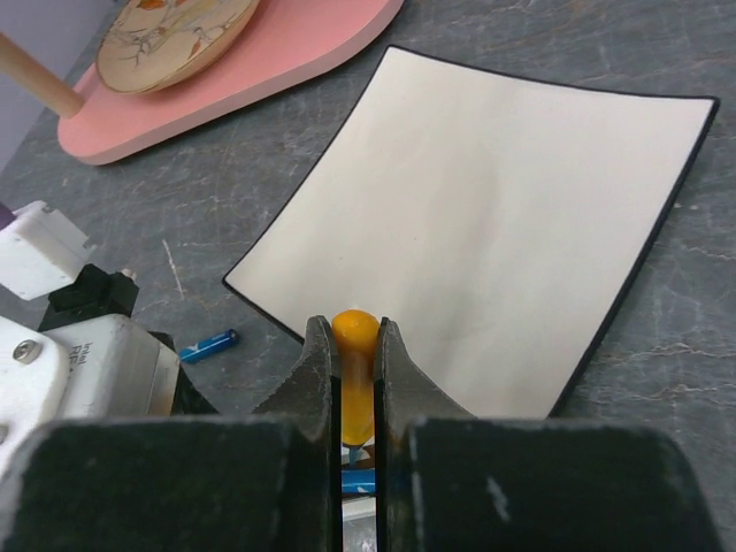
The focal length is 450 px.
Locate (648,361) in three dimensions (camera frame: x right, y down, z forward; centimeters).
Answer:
(13.1, 4.0, 20.8)

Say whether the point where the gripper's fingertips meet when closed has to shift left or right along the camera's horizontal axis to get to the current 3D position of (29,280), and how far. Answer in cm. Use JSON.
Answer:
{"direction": "left", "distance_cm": 8.2}

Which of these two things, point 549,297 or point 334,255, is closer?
point 549,297

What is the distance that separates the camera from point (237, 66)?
389mm

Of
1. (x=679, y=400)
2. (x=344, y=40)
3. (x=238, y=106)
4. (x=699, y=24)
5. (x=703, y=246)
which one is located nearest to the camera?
(x=679, y=400)

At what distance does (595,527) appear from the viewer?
0.030 metres

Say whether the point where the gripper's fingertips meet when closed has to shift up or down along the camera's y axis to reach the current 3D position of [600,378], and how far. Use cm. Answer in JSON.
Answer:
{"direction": "down", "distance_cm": 3.0}

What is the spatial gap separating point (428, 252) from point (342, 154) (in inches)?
4.07

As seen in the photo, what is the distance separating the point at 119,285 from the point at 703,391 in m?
0.232

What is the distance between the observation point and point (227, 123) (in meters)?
0.410

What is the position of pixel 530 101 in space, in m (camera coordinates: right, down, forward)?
(0.102, -0.109, 0.278)

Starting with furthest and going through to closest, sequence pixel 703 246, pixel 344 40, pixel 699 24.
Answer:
1. pixel 344 40
2. pixel 699 24
3. pixel 703 246

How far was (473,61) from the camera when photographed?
0.326 m

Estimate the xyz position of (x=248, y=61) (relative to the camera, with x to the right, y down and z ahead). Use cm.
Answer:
(-10.1, -18.6, 38.6)

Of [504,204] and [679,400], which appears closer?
[679,400]

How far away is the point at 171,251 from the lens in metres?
0.368

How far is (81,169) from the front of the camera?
47.9cm

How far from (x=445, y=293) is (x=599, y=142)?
0.398ft

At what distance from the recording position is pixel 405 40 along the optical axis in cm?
36.3

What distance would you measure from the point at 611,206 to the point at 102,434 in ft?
0.827

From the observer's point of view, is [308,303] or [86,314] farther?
[308,303]

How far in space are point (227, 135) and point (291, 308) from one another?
0.683 ft

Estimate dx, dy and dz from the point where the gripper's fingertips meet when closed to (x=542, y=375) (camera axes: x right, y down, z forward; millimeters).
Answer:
(86, 29, 63)

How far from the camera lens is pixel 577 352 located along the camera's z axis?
0.210 m

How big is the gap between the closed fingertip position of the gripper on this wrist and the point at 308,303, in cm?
13.3

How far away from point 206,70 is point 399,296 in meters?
0.294

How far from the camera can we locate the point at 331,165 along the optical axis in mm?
317
